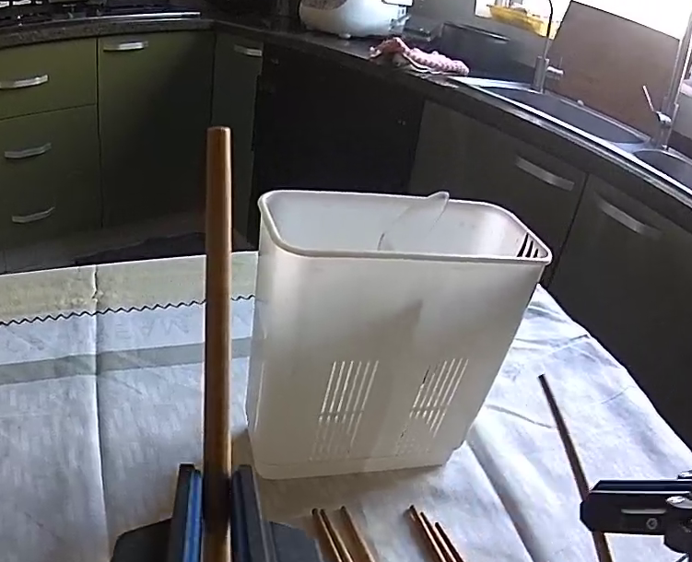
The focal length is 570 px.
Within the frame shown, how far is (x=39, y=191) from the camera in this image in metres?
1.583

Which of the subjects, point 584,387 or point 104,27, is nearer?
point 584,387

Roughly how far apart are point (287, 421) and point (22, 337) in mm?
237

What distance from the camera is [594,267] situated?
976mm

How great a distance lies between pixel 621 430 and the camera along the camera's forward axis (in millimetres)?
430

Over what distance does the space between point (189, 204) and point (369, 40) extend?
0.906 meters

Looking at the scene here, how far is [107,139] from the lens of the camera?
1.659 m

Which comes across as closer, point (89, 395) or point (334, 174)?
point (89, 395)

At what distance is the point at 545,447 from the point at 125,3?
1883 mm

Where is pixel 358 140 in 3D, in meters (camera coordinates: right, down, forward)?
(0.041, -0.344, 1.372)

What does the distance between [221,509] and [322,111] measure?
141.0cm

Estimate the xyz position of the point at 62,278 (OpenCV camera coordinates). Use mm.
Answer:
(-250, -6, 459)

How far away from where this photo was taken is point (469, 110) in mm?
1106

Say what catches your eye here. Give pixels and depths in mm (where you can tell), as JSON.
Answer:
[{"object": "white slotted utensil holder", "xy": [389, 341], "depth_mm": 279}, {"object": "wooden chopstick", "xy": [216, 313]}]

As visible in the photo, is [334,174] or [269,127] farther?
[269,127]

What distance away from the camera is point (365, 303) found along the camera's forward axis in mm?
261

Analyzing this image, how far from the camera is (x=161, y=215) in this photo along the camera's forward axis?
195.7 cm

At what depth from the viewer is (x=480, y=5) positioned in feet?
5.320
